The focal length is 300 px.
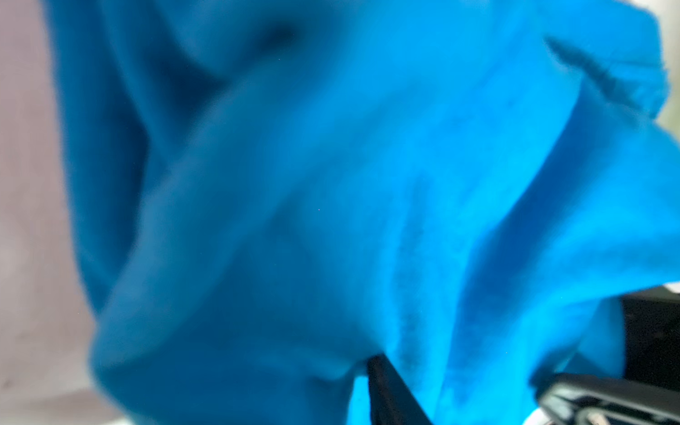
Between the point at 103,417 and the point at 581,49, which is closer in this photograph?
the point at 103,417

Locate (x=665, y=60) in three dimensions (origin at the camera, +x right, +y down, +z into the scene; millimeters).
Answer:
(112, -50, 116)

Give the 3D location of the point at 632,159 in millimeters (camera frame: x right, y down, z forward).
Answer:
(88, -16, 103)

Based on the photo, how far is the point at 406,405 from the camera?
7.4 cm

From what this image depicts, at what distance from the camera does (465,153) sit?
0.08m

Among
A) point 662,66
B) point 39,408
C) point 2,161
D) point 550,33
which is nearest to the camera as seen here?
point 2,161

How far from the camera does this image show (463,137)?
0.07m

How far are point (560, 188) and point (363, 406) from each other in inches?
3.42

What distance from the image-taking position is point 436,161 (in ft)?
0.24

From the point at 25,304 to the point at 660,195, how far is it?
0.17m

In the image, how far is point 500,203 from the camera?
9.3 centimetres

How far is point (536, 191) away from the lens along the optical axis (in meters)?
0.10

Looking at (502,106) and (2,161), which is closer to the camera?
(2,161)

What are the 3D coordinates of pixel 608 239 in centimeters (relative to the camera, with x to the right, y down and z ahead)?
(8.5, 0.8, 10.9)

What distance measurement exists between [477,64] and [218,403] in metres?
0.09

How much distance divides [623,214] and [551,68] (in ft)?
0.18

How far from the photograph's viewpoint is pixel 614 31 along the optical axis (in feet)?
0.32

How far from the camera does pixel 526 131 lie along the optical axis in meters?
0.09

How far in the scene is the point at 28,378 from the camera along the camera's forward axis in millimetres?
58

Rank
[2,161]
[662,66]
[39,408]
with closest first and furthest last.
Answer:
1. [2,161]
2. [39,408]
3. [662,66]

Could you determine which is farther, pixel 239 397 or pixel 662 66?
pixel 662 66
